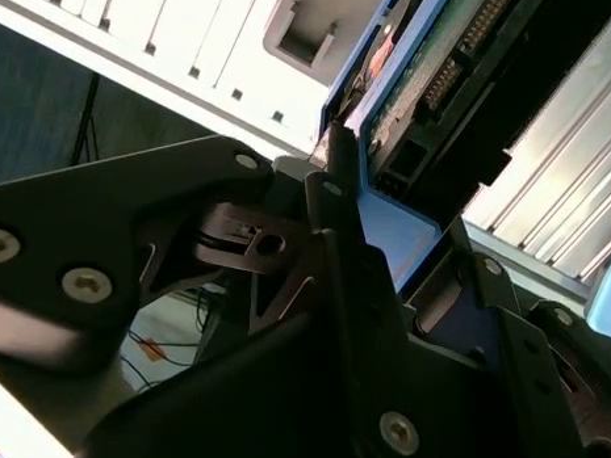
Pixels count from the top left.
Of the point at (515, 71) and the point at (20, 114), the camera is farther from the point at (20, 114).
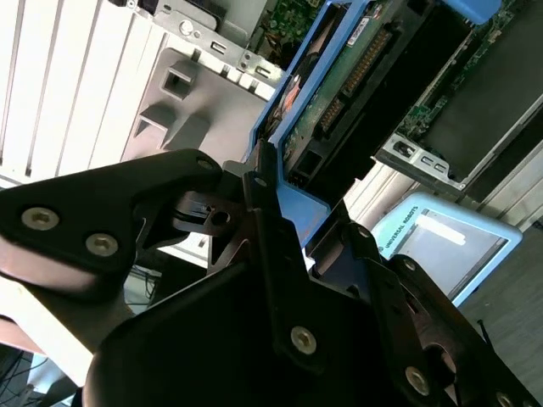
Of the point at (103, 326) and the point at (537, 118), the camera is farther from the point at (537, 118).
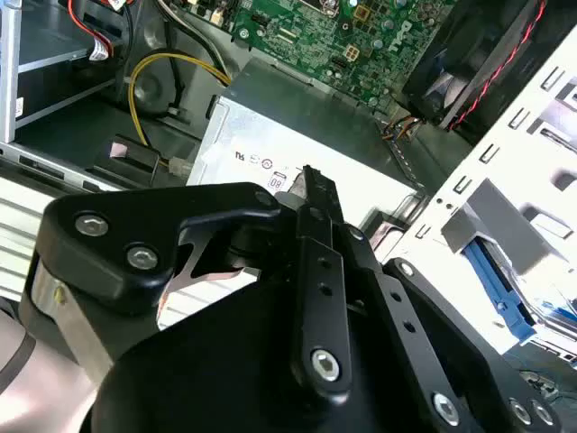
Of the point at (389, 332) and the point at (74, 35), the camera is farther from the point at (74, 35).
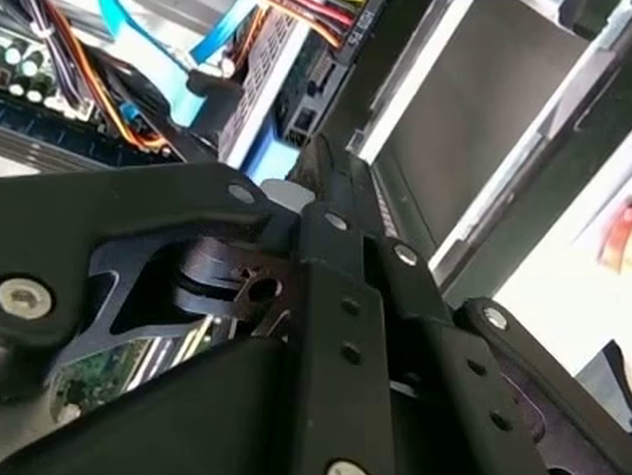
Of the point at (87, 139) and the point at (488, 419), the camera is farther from the point at (87, 139).
